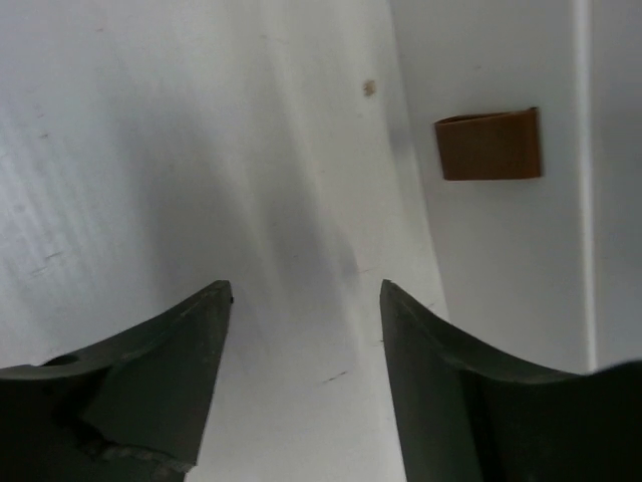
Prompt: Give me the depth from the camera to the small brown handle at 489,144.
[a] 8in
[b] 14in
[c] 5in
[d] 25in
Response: c

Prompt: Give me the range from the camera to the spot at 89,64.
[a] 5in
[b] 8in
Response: a

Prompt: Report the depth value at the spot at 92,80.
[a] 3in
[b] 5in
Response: b

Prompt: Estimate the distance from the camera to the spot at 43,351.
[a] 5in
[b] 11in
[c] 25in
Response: a

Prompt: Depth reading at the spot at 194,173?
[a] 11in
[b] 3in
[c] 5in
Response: c

